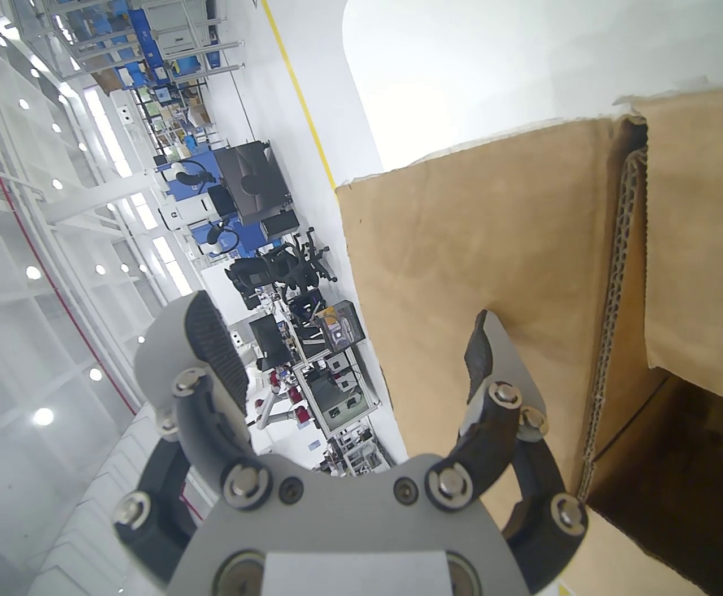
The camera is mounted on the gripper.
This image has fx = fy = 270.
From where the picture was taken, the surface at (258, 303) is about 220.1in away.
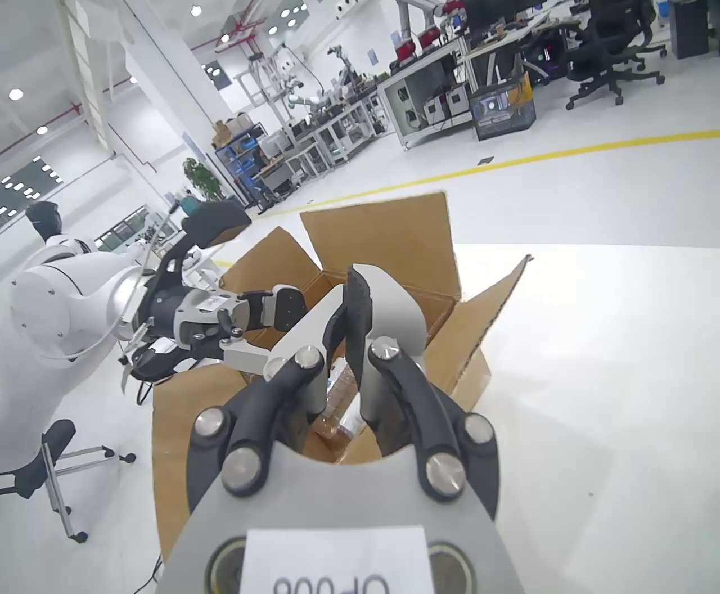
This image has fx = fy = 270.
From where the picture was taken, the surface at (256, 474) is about 2.1in away.
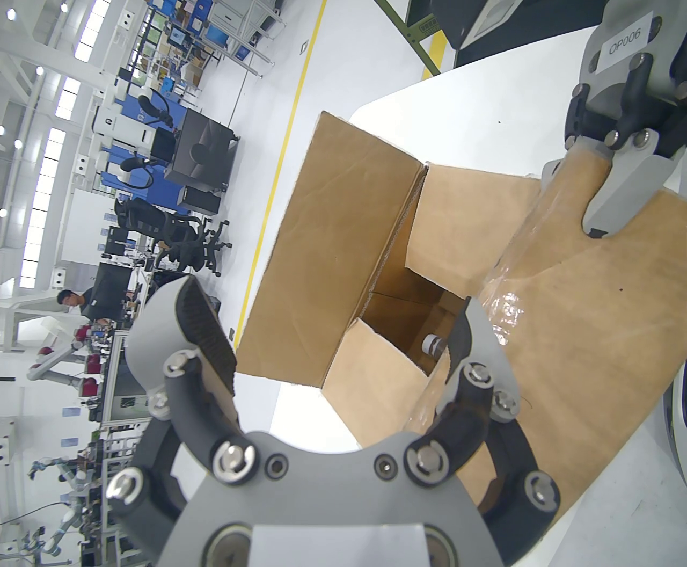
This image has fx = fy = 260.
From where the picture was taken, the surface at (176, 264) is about 151.7in away.
